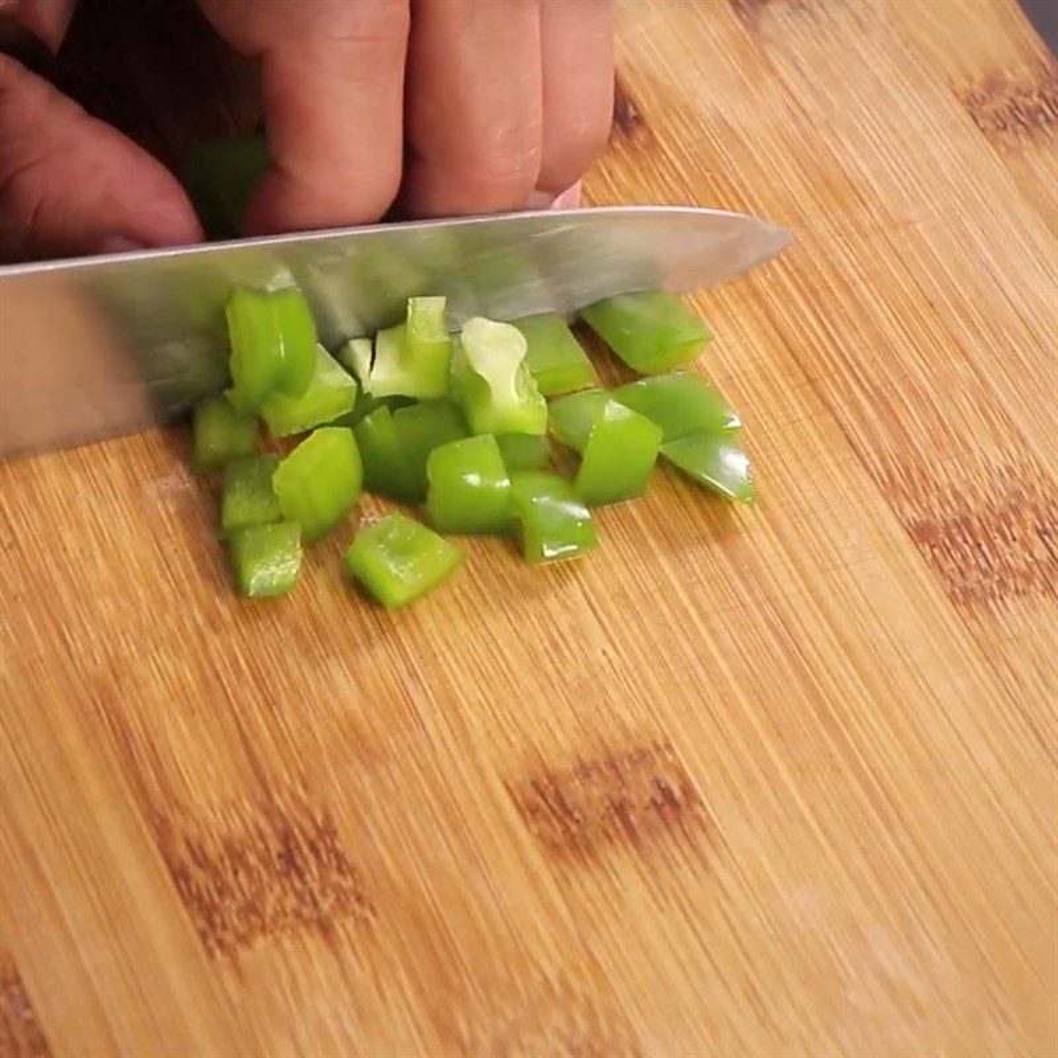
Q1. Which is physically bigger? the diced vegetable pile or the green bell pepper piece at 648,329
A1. the diced vegetable pile

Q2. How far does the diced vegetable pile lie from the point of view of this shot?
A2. 12.2 in

